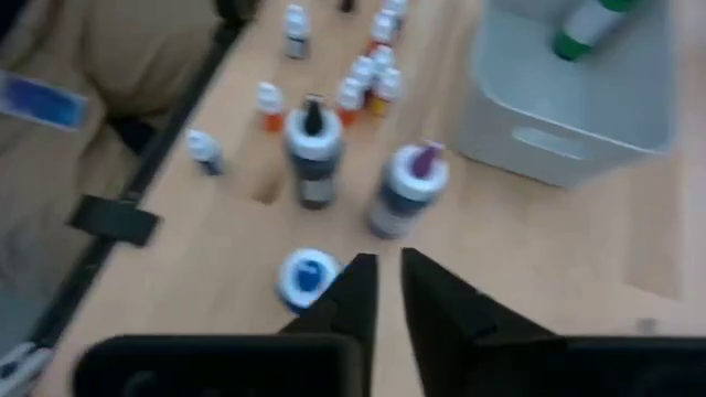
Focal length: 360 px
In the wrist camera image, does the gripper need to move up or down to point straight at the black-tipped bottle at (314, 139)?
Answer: up
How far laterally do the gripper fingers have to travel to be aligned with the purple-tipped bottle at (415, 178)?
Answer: 2.1cm right
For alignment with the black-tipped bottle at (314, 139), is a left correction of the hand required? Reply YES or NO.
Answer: YES
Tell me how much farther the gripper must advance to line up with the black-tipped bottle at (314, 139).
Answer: 9.6cm
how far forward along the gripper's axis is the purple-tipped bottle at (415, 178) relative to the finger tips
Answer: 8.5cm
